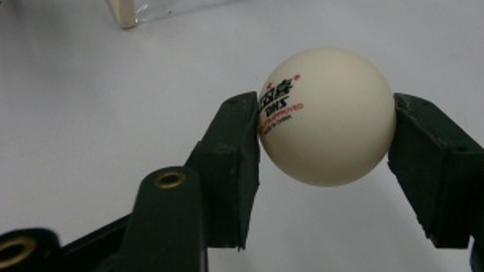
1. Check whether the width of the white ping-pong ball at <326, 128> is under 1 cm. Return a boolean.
false
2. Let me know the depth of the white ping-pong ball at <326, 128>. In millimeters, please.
71 mm
